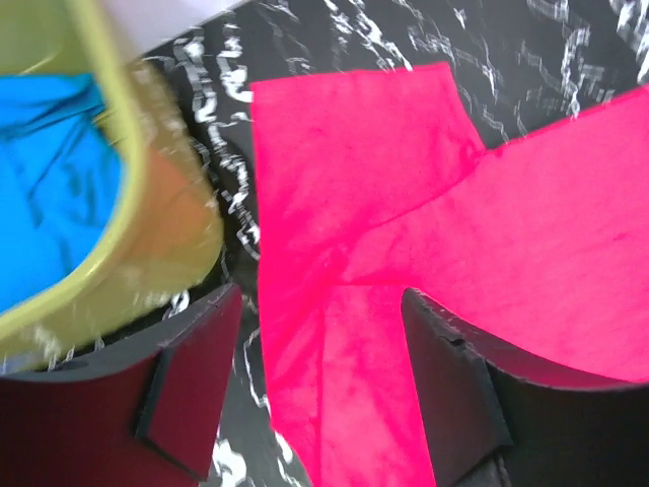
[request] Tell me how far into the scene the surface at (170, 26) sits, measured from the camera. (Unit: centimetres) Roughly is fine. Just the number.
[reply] 41
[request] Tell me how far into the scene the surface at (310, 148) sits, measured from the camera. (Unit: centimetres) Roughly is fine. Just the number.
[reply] 37
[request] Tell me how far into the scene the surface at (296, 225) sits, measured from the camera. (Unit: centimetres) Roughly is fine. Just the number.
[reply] 36
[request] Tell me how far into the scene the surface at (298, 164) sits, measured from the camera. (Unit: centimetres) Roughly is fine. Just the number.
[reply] 37
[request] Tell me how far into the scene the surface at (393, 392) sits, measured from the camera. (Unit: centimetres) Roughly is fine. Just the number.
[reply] 31
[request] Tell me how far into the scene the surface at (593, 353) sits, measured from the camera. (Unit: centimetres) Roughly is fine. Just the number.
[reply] 30
